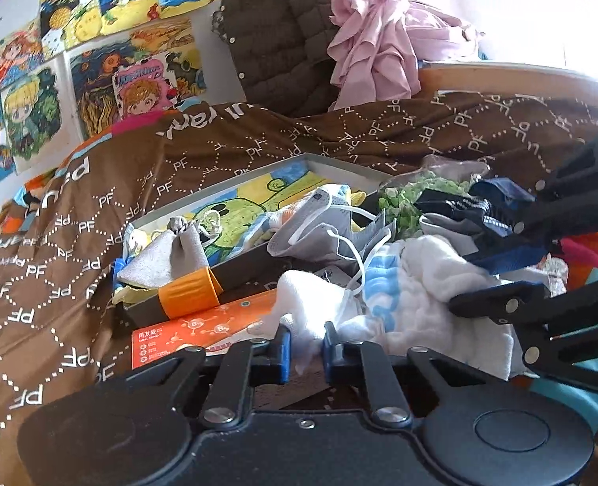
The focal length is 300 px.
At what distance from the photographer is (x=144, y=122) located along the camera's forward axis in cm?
66.4

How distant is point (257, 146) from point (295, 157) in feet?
0.386

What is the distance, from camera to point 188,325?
0.629ft

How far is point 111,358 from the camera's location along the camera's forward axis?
0.217 metres

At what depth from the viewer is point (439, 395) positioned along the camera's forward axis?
0.198 ft

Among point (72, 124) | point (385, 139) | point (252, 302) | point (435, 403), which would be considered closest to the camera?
point (435, 403)

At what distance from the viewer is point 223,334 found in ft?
0.593

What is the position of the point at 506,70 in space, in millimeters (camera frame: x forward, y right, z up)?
(396, 401, 347)

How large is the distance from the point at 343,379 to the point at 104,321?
279 millimetres

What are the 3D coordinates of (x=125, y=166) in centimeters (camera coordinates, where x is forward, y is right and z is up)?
(55.8, -38.3, 17.3)

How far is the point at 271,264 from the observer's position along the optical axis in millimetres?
299

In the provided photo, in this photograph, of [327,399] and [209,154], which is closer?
[327,399]

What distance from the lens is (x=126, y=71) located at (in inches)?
33.68

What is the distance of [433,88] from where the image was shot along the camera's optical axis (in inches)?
21.87

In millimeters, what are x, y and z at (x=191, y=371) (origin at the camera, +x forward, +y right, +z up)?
(76, -32, -37)

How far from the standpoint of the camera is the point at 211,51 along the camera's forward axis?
3.332 ft

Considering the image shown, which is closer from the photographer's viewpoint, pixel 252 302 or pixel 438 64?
pixel 252 302

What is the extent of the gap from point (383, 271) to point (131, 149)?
0.653 meters

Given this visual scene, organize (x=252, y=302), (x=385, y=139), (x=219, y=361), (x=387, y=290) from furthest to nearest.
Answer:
(x=385, y=139) → (x=252, y=302) → (x=387, y=290) → (x=219, y=361)

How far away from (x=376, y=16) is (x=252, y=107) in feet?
1.312

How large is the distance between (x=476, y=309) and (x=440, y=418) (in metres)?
0.094

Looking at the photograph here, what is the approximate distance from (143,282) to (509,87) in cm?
68.6

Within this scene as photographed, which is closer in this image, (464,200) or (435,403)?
(435,403)
